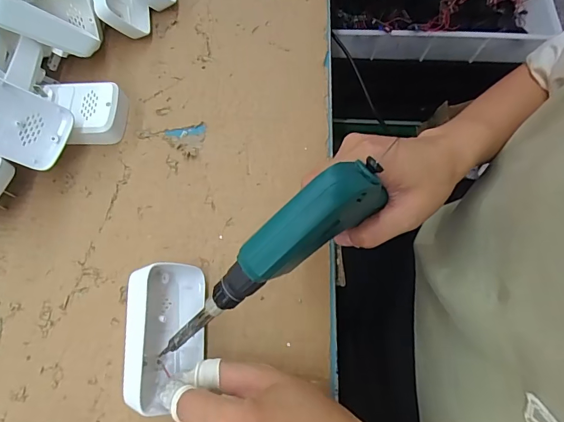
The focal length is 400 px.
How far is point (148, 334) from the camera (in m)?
0.27
